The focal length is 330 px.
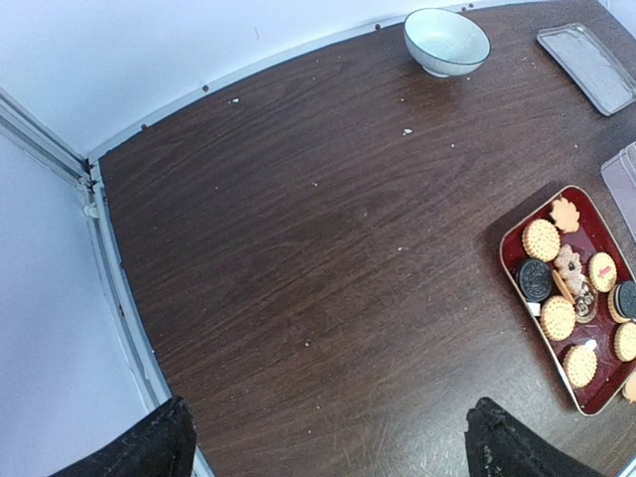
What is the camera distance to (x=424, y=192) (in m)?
0.35

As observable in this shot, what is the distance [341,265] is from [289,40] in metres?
0.33

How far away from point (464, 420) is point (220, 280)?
285mm

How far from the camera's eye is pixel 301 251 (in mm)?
332

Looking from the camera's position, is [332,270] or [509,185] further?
[509,185]

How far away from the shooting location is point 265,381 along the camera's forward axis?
0.982 ft

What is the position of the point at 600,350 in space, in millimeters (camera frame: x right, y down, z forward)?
(324, 121, 290)

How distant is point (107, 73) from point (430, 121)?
396 millimetres

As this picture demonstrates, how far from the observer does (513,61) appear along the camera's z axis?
401mm

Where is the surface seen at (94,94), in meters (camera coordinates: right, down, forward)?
(-0.286, -0.189, 0.317)

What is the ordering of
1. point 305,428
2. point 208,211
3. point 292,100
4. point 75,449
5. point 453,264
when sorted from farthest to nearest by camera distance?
point 292,100
point 208,211
point 453,264
point 305,428
point 75,449

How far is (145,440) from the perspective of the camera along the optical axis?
0.07 meters

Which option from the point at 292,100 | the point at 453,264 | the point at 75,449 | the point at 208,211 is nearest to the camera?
the point at 75,449

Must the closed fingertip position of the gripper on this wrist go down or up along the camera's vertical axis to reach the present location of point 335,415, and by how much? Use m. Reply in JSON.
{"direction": "down", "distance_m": 0.106}

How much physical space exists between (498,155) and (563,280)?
0.17 metres

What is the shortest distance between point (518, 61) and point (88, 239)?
0.67 m

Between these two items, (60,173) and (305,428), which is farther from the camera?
(60,173)

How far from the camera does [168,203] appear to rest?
1.148 ft

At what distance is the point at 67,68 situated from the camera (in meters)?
0.26

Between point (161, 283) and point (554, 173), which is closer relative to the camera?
point (161, 283)

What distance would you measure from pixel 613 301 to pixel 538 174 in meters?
0.18

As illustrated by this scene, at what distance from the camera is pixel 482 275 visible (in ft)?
1.05

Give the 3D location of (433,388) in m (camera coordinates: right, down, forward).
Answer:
(0.104, 0.136, 0.294)

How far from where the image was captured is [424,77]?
0.39 metres

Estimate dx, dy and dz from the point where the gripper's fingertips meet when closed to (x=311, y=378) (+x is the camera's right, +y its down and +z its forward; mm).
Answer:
(-15, 70, 206)

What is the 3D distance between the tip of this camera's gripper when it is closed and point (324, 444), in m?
0.23

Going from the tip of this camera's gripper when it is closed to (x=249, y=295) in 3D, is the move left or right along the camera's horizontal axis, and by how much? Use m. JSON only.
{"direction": "left", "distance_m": 0.076}
